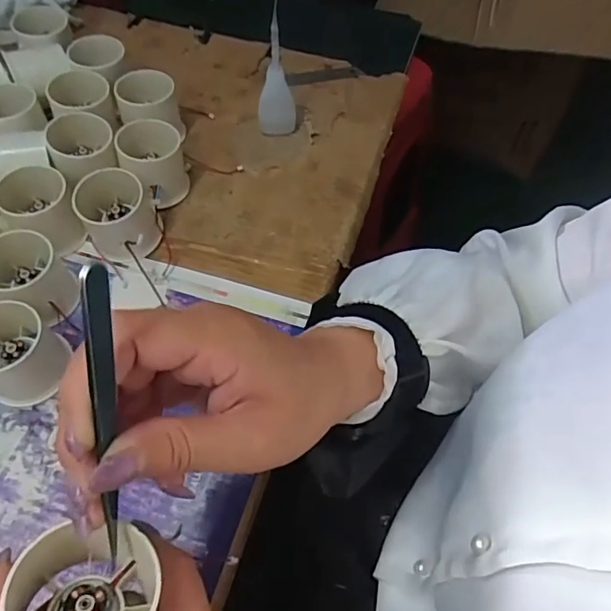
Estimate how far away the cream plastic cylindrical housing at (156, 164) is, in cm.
43.1
